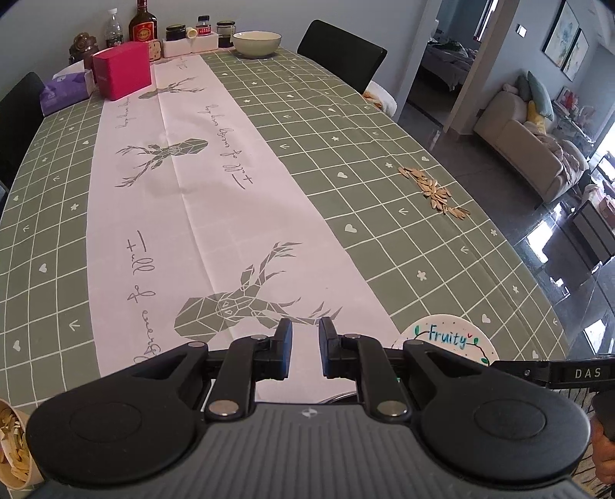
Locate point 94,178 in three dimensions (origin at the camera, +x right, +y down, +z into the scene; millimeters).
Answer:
(-332, -121, 343)

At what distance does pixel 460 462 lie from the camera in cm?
3.8

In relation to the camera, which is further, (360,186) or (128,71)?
(128,71)

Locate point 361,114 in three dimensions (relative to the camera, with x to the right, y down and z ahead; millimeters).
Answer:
(115, -303, 555)

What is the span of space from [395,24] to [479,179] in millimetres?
1377

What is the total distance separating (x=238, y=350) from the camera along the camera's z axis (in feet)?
0.300

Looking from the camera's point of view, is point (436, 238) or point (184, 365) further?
point (436, 238)

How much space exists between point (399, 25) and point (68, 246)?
1560 millimetres

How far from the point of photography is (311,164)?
1.396ft

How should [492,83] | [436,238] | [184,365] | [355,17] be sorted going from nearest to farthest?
[184,365] → [436,238] → [355,17] → [492,83]

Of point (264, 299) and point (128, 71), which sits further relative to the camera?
point (128, 71)

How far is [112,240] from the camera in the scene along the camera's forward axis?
0.291 m

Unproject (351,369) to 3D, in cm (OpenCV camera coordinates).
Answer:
(1.6, 4.1, 9.8)

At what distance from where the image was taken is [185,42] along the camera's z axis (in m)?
0.672

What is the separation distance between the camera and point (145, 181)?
352 mm

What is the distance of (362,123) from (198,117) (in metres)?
0.322

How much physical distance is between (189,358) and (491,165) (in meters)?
2.741

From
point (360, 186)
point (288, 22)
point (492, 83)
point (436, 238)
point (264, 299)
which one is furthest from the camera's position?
point (492, 83)

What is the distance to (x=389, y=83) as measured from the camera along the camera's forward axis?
1339mm

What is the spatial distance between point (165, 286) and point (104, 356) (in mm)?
101

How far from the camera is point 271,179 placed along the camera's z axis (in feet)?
1.279

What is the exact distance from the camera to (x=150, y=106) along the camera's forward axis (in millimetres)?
481

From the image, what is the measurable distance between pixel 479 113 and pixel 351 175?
2489mm
